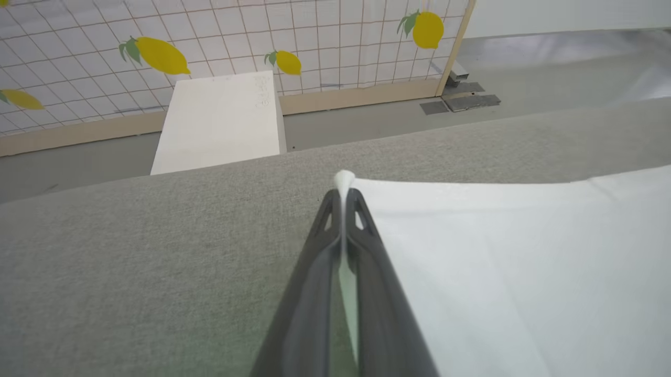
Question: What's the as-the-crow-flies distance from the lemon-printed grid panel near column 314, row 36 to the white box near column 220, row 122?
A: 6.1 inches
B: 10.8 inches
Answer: B

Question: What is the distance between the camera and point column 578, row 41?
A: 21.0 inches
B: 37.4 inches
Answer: B

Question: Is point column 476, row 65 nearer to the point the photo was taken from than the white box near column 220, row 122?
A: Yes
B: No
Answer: B

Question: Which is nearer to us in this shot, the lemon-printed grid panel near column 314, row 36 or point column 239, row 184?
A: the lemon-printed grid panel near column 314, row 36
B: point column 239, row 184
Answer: B

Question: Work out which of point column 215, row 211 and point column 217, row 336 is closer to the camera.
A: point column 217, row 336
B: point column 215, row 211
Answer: A

